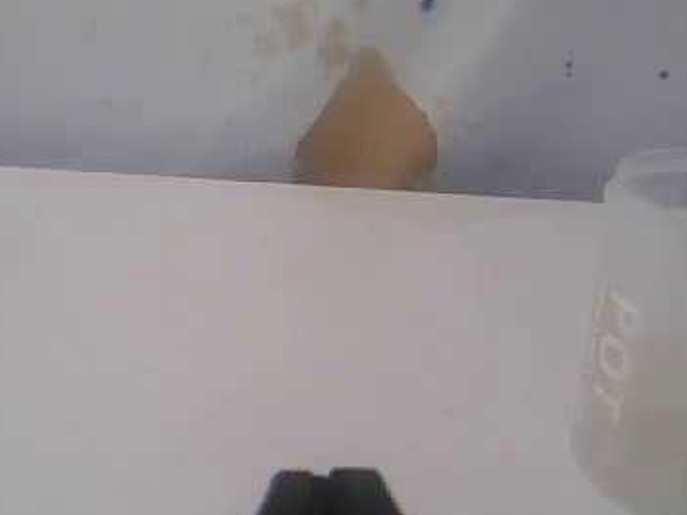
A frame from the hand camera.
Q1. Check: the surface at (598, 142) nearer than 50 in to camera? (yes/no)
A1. yes

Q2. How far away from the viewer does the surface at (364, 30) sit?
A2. 654 mm from the camera.

